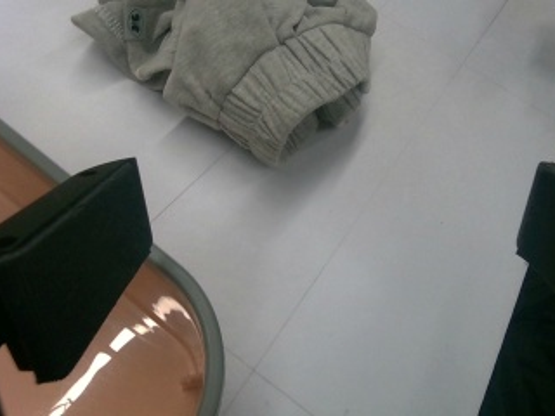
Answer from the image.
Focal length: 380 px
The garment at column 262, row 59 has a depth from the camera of 20.1cm.
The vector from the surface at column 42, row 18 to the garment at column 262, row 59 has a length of 18.6cm.
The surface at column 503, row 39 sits 34.8cm from the camera.
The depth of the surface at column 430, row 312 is 20.8cm.
